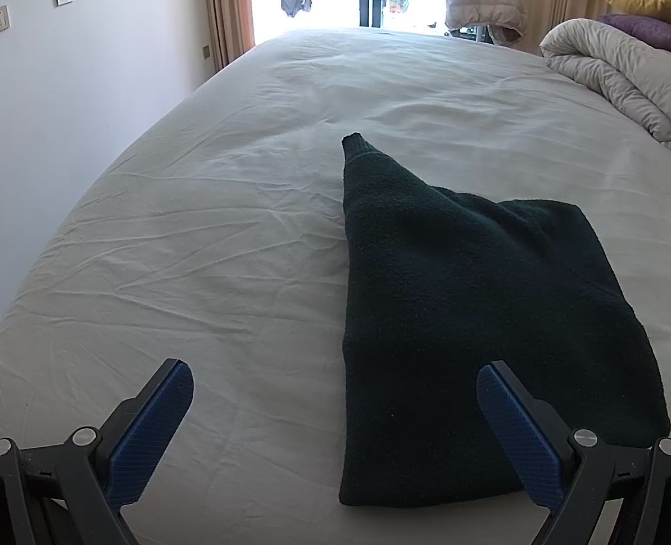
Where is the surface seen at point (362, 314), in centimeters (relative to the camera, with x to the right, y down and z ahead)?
(1.8, 2.7, 22.4)

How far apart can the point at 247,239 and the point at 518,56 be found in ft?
4.950

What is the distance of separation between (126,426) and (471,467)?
17.6 centimetres

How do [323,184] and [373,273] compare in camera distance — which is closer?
[373,273]

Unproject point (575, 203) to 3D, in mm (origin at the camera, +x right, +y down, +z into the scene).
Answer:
(330, -92, 389)

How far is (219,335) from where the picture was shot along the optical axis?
0.252 meters

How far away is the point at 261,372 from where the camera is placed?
23.5cm

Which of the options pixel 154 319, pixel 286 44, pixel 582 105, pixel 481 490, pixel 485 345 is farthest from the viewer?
pixel 286 44

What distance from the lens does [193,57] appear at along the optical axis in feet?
5.922

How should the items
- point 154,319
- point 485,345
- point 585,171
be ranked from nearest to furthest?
1. point 485,345
2. point 154,319
3. point 585,171

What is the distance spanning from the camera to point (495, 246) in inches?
10.05

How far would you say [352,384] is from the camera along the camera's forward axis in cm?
20.7

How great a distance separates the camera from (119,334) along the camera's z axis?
0.804 ft

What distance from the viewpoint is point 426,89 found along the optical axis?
653mm

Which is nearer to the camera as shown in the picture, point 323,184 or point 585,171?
point 323,184

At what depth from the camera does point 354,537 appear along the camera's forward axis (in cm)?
16.1

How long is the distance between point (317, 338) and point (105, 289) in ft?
0.670

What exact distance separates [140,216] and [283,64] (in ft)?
2.013

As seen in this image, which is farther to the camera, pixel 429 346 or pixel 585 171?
pixel 585 171

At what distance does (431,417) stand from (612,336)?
15.5 cm

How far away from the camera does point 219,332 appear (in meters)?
0.254

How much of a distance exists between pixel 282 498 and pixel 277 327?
0.125 metres

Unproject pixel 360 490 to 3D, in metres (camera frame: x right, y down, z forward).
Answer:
(0.014, 0.122, 0.168)
